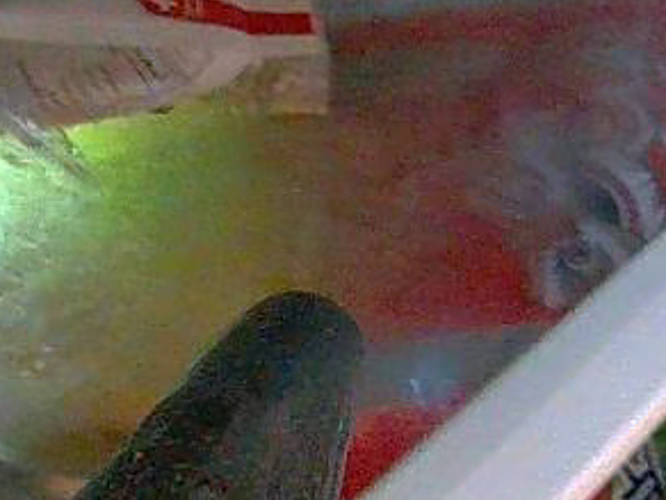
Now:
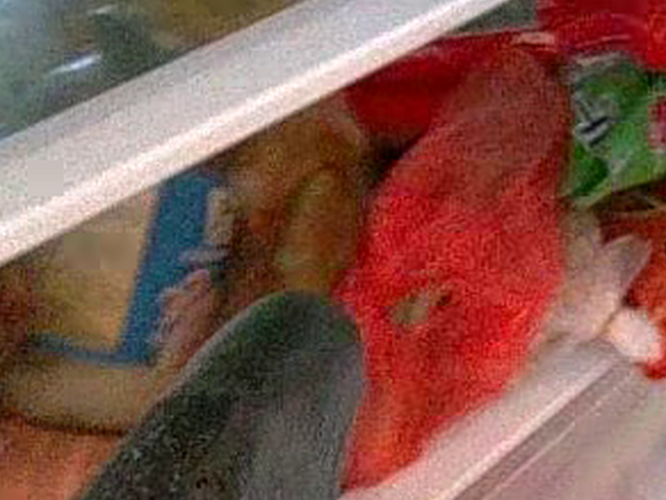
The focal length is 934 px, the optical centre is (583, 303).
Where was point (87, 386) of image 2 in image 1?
out of view
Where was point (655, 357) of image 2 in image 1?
out of view
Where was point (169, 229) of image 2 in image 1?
out of view
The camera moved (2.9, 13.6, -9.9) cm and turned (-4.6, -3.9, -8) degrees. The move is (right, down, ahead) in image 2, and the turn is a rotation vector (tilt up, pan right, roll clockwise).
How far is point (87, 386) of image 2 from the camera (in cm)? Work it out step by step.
Same point in image 1: out of view, so can't triangulate
Depth by eye ≈ 33.4 cm
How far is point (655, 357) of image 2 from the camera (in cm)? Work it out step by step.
Same point in image 1: out of view, so can't triangulate
Depth by eye ≈ 47.9 cm
